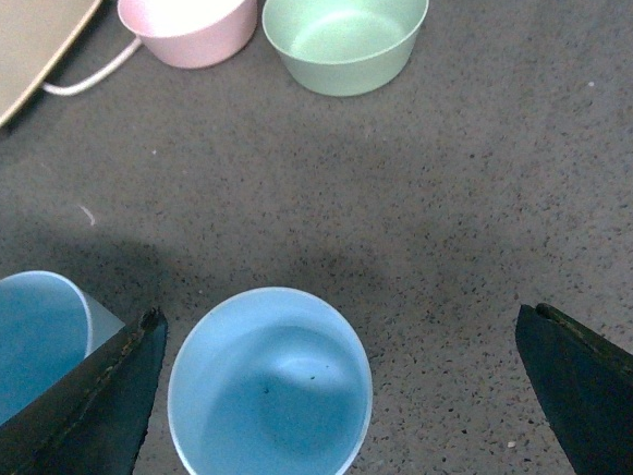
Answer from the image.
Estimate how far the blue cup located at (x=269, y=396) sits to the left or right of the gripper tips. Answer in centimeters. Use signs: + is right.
-2.1
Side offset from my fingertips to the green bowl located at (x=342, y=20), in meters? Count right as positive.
+0.031
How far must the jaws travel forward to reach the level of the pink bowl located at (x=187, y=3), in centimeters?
36.1
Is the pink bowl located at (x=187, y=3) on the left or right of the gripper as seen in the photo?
left
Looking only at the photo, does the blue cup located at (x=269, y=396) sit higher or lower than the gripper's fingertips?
Lower.
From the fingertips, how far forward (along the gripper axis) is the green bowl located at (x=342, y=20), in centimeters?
31.5
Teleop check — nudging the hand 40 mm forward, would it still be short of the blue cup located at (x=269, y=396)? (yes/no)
Yes.
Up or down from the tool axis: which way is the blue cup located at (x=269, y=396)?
down
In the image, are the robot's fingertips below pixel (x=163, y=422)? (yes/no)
No.
